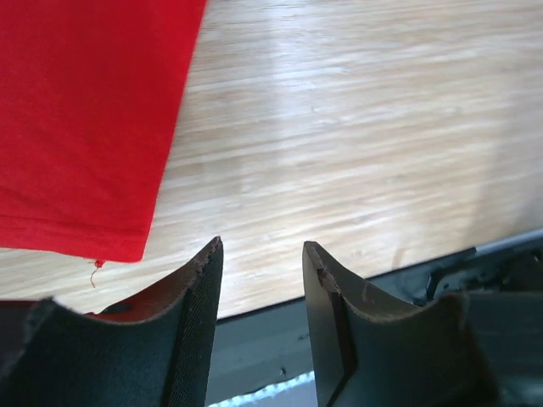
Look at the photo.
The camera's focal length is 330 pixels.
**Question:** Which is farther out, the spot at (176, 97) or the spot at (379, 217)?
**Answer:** the spot at (379, 217)

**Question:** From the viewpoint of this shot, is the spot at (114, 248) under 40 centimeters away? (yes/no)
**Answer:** yes

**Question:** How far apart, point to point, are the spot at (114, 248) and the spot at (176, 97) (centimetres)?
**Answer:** 8.7 centimeters

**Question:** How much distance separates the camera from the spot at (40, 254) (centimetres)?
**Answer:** 17.2 centimeters

